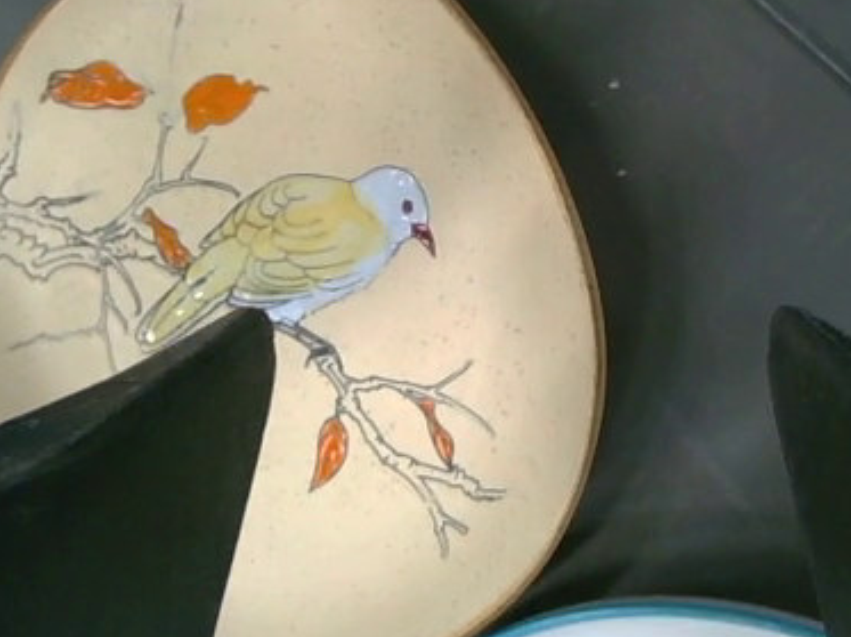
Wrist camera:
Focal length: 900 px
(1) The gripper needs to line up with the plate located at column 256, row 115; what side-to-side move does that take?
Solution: Looks like 7.2 centimeters to the left.
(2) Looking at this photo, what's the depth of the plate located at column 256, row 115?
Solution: It's about 23.8 centimeters away.
